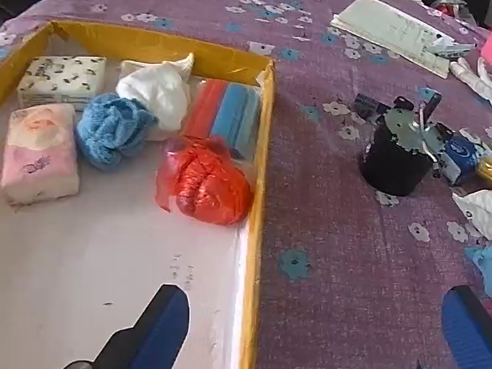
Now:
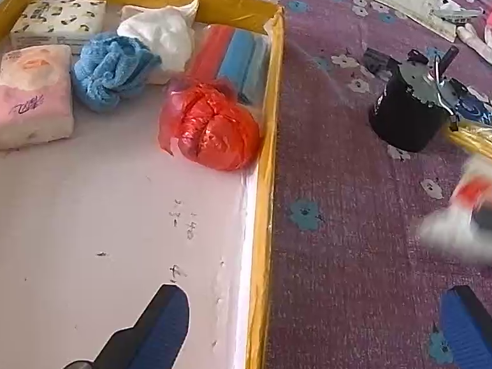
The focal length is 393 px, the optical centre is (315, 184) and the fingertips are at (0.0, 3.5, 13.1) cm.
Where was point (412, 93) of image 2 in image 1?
[397, 142]
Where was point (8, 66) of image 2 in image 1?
[16, 125]
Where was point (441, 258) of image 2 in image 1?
[425, 300]
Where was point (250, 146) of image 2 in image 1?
[242, 202]
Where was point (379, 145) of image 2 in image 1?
[368, 192]
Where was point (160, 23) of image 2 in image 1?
[157, 81]
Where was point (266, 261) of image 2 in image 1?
[256, 307]
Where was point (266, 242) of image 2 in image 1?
[257, 290]
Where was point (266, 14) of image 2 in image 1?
[257, 67]
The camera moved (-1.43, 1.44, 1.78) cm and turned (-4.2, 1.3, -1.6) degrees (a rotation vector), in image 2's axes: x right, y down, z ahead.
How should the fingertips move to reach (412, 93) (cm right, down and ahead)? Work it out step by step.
In image 1: (397, 142)
Lens distortion: too large to triangulate
Estimated depth: about 28.1 cm
Right of the camera: about 7.2 cm
Down from the camera: about -6.8 cm
Offset = (right, down, depth) - fingertips = (7.2, -6.8, 28.1) - (0.0, 3.5, 13.1) = (7.2, -10.3, 15.0) cm
Between the fingers? no
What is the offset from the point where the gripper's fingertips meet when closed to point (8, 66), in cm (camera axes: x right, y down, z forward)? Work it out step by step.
In image 1: (16, 125)
Lens distortion: too large to triangulate
Estimated depth: about 19.2 cm
Right of the camera: about -20.3 cm
Down from the camera: about -7.8 cm
Offset = (right, down, depth) - fingertips = (-20.3, -7.8, 19.2) - (0.0, 3.5, 13.1) = (-20.3, -11.3, 6.1) cm
Between the fingers? no
